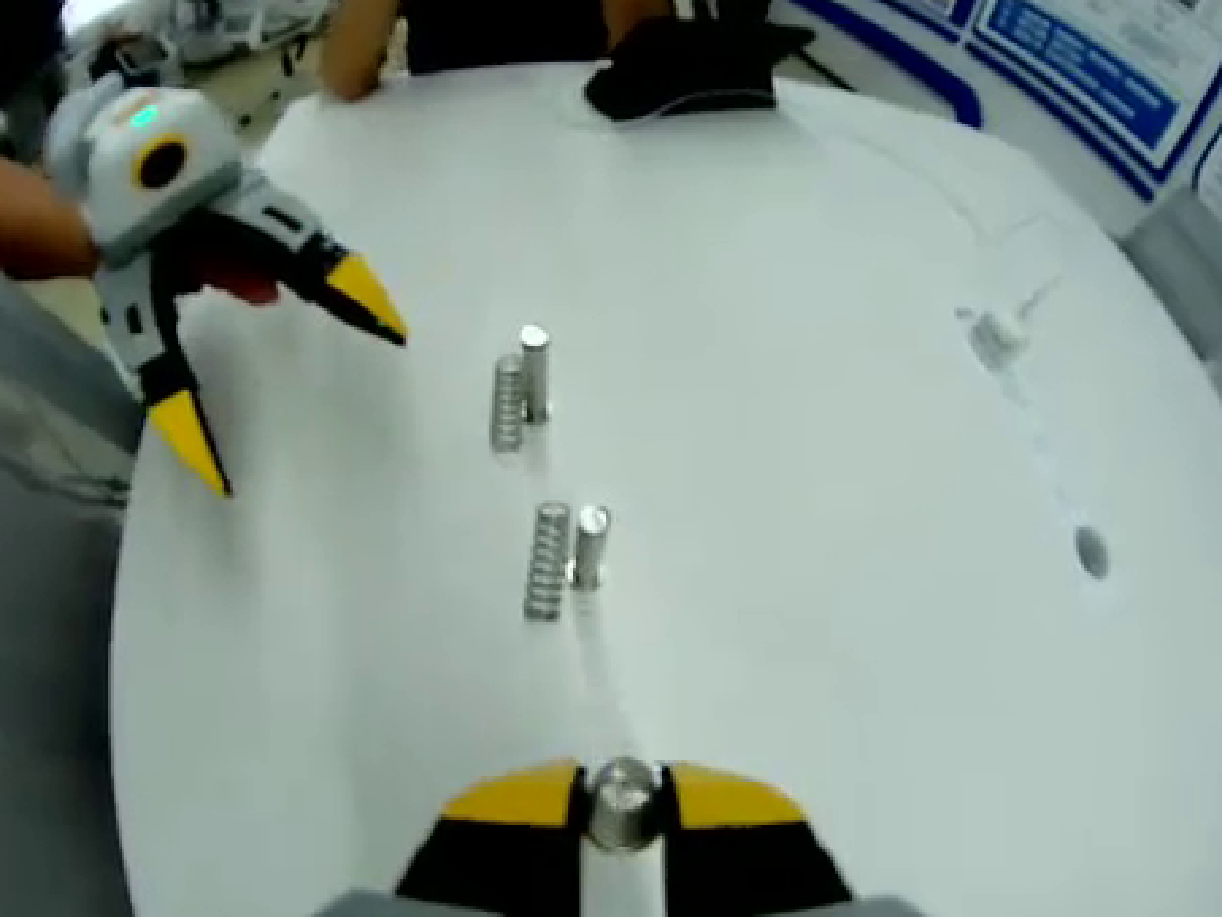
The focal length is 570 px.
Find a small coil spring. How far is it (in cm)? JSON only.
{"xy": [547, 572], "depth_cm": 24.5}
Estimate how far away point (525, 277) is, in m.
0.336
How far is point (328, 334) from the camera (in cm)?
29.9
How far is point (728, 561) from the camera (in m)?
0.260
